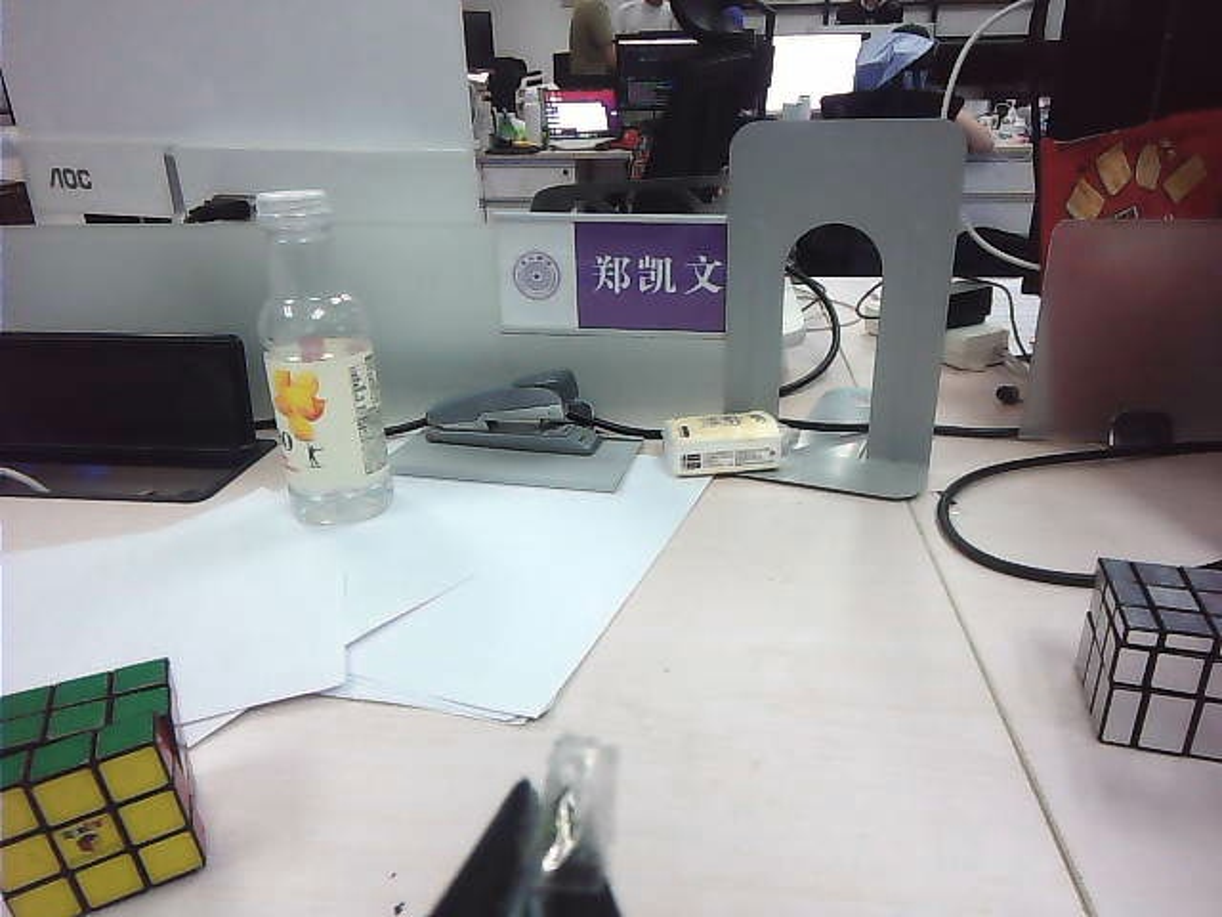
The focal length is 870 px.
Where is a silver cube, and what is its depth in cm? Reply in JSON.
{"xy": [1156, 656], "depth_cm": 34.0}
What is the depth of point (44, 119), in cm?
89.2
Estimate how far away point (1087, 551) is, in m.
0.509
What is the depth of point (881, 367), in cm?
60.6
